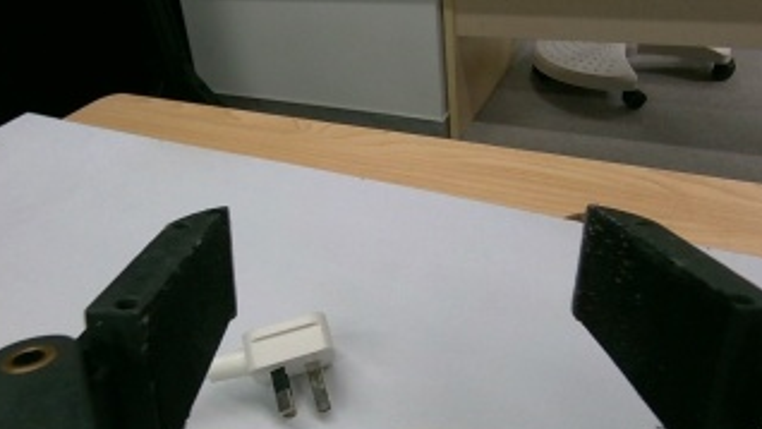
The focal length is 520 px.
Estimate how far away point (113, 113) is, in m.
0.557
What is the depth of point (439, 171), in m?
0.389
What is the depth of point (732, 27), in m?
1.163
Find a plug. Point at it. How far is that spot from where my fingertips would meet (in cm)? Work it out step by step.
Where the fingertips would meet: at (402, 236), depth ≈ 11.2 cm
Plug: at (286, 351), depth ≈ 20.8 cm
Ahead = object depth - fingertip depth = 20.8 - 11.2 = 9.6 cm
Right of the fingertips ≈ -3.9 cm
Down from the fingertips ≈ 5.1 cm
Distance = √(ahead² + right² + down²) = √(9.6² + (-3.9)² + 5.1²) = 11.5 cm
